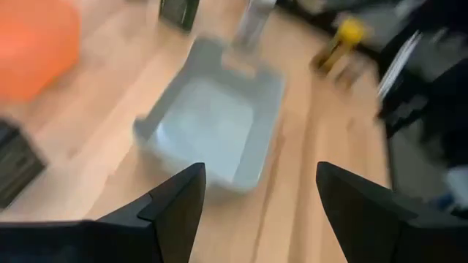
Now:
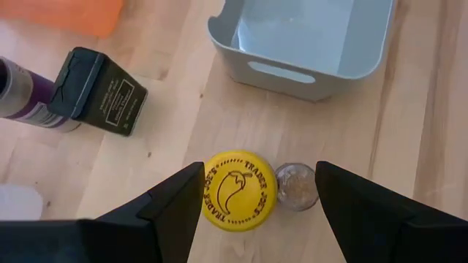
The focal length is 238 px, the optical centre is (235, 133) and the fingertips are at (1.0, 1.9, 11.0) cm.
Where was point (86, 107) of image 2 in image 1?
out of view
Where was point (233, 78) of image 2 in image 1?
[142, 172]
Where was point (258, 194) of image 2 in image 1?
out of view
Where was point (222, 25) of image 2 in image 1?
[145, 127]
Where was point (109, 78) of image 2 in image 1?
[10, 148]
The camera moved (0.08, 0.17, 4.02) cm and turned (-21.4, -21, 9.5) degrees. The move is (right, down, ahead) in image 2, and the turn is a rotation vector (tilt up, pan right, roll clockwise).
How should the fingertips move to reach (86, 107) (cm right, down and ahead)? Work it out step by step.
Same point in image 1: out of view, so can't triangulate
Depth by eye ≈ 18.0 cm
Right of the camera ≈ -11.4 cm
Down from the camera ≈ -2.1 cm
Offset = (right, down, depth) - fingertips = (-11.4, -2.1, 18.0) - (1.0, 1.9, 11.0) = (-12.4, -4.0, 7.0) cm
If I closed now, would that point be between the fingertips? no
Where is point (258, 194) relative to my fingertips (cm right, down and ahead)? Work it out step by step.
Same point in image 1: out of view, so can't triangulate
Depth by eye ≈ 13.5 cm
Right of the camera = (x - centre x) * depth / focal length = (258 - 235) * 13.5 / 238 = 1.3 cm
Down from the camera = (y - centre y) * depth / focal length = (194 - 133) * 13.5 / 238 = 3.5 cm
Offset = (right, down, depth) - fingertips = (1.3, 3.5, 13.5) - (1.0, 1.9, 11.0) = (0.3, 1.6, 2.5) cm
If I closed now, would that point be between the fingertips? no
